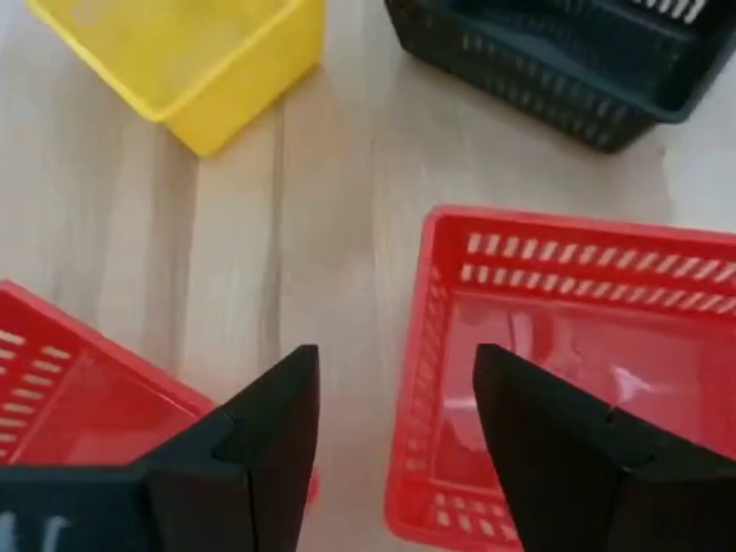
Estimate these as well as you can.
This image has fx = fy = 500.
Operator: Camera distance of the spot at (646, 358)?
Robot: About 210 mm.
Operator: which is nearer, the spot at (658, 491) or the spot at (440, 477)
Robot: The spot at (658, 491).
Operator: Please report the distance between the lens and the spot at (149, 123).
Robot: About 277 mm.
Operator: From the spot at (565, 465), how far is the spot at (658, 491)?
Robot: About 19 mm.
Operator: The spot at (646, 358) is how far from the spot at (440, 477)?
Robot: About 99 mm.
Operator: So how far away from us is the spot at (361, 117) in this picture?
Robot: About 264 mm.
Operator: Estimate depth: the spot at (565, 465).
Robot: About 72 mm.
